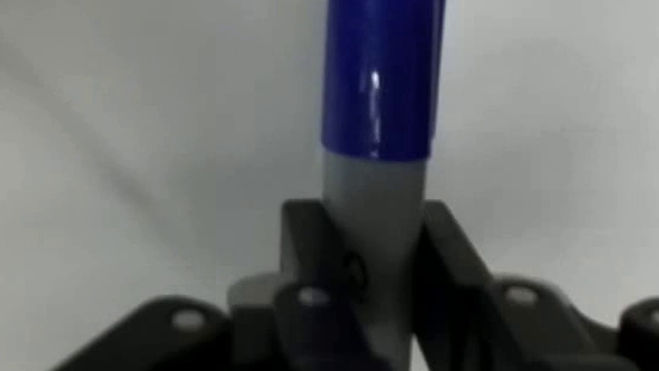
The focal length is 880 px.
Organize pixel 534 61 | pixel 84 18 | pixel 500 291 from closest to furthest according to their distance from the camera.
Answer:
pixel 500 291, pixel 84 18, pixel 534 61

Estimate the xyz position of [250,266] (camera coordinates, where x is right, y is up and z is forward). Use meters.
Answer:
(-0.020, -0.020, 0.221)

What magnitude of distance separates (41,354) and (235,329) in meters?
0.112

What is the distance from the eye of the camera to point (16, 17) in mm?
185

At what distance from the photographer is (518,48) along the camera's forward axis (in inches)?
8.46

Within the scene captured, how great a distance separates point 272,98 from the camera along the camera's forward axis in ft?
0.673

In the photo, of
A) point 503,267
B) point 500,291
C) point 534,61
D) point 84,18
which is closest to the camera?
point 500,291

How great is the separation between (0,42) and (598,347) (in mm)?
136

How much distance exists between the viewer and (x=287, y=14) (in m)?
0.198

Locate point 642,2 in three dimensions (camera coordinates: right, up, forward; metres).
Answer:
(0.072, 0.043, 0.217)

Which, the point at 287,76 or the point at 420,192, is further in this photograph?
the point at 287,76

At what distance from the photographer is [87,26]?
0.190 metres

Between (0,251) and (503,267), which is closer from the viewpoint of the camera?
(0,251)

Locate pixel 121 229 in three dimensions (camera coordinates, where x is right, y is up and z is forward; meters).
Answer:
(-0.051, -0.011, 0.210)

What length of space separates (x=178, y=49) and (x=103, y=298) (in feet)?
0.221

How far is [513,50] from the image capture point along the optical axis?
0.705ft

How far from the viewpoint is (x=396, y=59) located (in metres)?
0.140

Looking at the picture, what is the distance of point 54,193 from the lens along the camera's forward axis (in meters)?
0.203

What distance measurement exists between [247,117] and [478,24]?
0.058 metres

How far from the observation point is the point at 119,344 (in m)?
0.113

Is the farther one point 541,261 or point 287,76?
point 541,261

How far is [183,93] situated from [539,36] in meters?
0.085

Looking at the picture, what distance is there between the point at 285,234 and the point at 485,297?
3.9 cm
